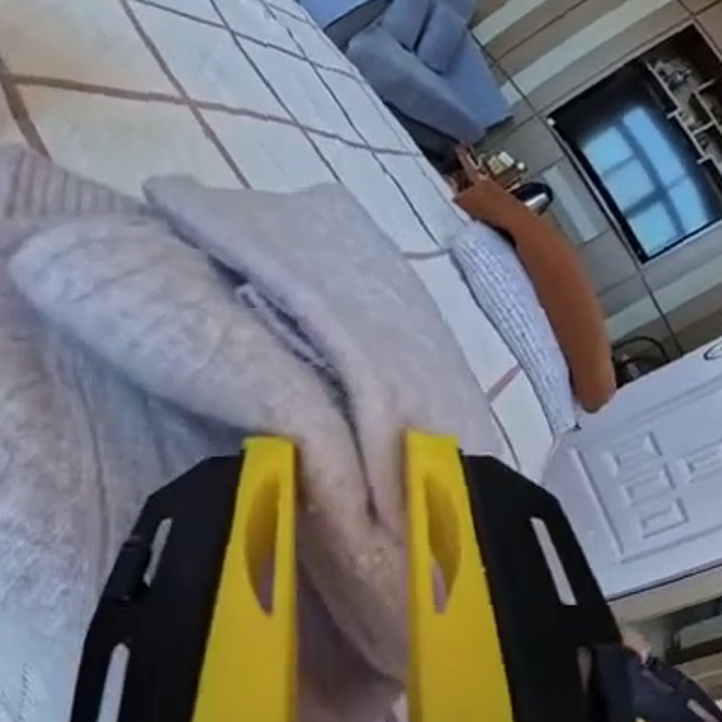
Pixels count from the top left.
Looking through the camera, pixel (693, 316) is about 330 cm away.
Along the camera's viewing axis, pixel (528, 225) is 68 cm out.
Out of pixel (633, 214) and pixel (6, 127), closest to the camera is pixel (6, 127).
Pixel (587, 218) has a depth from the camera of 352 cm.
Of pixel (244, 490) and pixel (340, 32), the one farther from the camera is pixel (340, 32).
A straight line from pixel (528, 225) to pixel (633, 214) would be 337 cm long.
